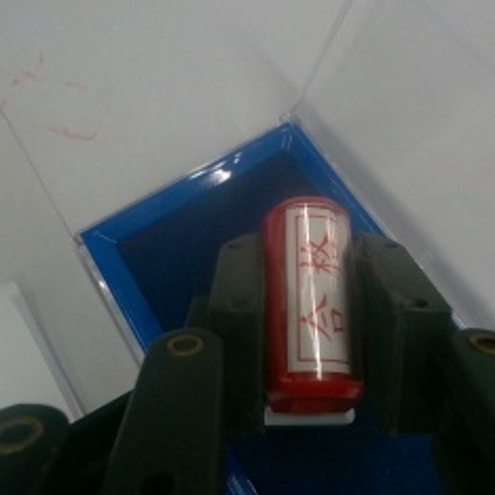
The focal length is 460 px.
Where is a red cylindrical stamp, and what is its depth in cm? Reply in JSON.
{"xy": [314, 386], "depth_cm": 8.2}
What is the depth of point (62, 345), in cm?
15.0
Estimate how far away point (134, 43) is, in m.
0.198
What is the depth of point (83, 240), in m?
0.145
